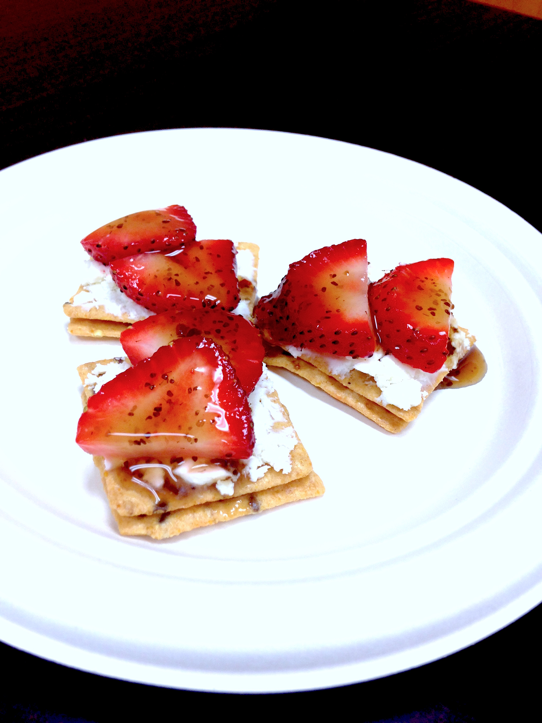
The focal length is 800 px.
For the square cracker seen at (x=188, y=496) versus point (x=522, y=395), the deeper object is point (x=522, y=395).
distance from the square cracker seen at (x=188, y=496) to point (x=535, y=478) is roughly 8.2 centimetres
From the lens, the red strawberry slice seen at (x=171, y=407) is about 17.9 centimetres away.
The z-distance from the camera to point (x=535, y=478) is 18.9 centimetres.
